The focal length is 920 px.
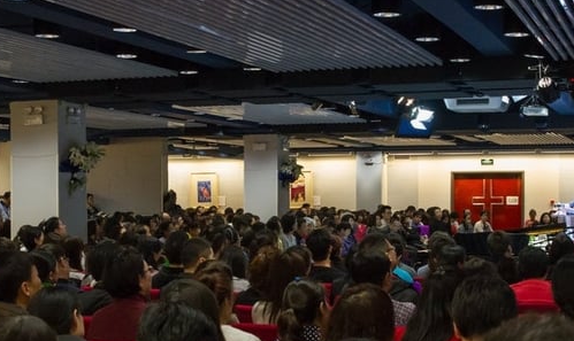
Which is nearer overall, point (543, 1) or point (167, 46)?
point (543, 1)

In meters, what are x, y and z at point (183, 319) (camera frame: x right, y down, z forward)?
(-0.38, 0.56, 3.42)

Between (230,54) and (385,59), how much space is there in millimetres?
1874

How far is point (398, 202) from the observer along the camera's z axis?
32.0 metres

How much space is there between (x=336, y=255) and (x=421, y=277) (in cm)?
200

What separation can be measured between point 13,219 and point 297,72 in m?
5.19

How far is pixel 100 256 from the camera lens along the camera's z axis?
24.6 feet

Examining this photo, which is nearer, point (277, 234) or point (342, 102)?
point (277, 234)

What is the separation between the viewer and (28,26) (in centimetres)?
934

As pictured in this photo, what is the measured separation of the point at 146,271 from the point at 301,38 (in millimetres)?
4257

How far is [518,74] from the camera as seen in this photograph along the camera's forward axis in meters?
10.8

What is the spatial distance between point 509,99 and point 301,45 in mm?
8228

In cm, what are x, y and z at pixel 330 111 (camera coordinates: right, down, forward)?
(81, -109, 1730)

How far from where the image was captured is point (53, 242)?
877cm

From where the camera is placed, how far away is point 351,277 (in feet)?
22.6

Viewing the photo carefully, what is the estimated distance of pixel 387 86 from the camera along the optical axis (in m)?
12.1

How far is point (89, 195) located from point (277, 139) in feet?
15.5

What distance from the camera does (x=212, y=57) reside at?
37.2 feet

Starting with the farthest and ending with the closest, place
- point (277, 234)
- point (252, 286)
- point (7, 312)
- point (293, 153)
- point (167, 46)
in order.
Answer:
point (293, 153)
point (277, 234)
point (167, 46)
point (252, 286)
point (7, 312)

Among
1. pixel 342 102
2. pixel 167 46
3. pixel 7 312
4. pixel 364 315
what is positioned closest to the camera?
pixel 364 315

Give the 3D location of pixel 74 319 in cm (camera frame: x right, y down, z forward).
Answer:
(-100, 70, 431)

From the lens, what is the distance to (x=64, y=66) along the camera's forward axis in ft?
37.6

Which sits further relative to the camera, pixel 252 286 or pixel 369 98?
pixel 369 98
